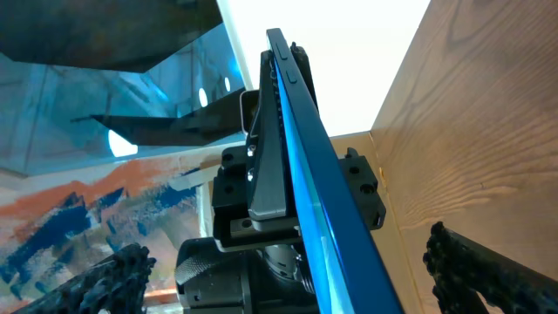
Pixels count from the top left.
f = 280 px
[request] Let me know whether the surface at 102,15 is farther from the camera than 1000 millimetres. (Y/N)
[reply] N
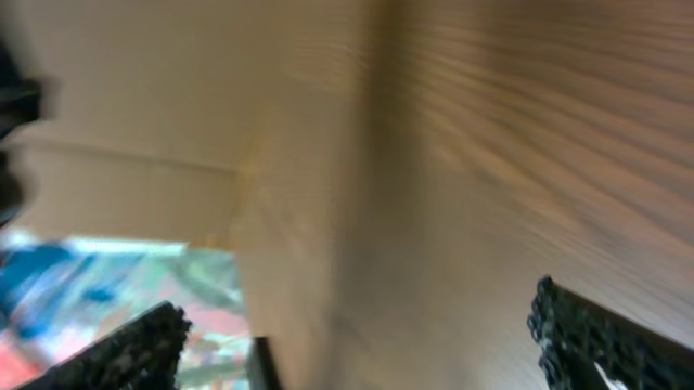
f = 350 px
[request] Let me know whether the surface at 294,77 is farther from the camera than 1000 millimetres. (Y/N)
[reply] N
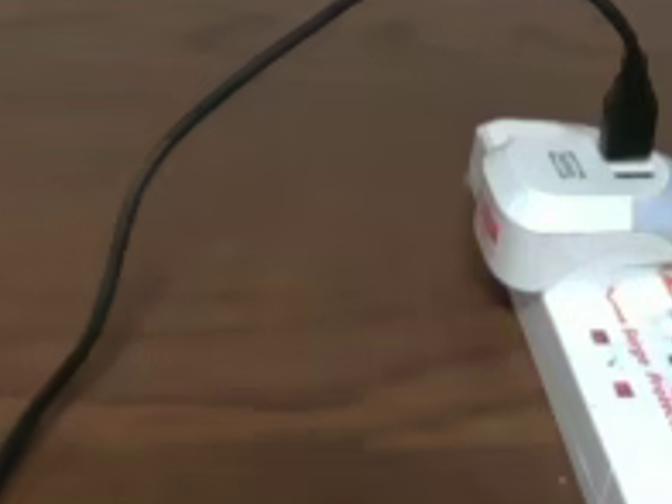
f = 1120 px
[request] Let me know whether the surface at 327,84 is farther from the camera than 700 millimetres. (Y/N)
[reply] N
